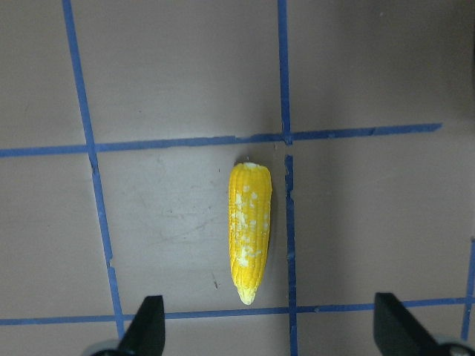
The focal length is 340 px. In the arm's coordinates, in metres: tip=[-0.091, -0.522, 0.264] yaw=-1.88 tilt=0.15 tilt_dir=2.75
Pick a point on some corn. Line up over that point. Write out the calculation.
Corn: at (249, 179)
Going straight down, the gripper lands at: (253, 180)
Offset right in the picture ≈ -0.004 m
Offset up in the picture ≈ 0.001 m
Picture right, in the arm's axes = (cos(yaw), sin(yaw)) = (cos(-1.88), sin(-1.88)) = (-0.304, -0.953)
Picture up, in the arm's axes = (-sin(yaw), cos(yaw)) = (0.953, -0.304)
Move = offset right × picture right + offset up × picture up = -0.004 × (-0.304, -0.953) + 0.001 × (0.953, -0.304) = (0.002, 0.004) m
Goal = tip + move = (-0.091, -0.522) + (0.002, 0.004) = (-0.089, -0.518) m
Distance to move = √(0.002² + 0.004²) = 0.004 m
Lined up before moving (within 0.02 m)? 0.004 < 0.02, so yes
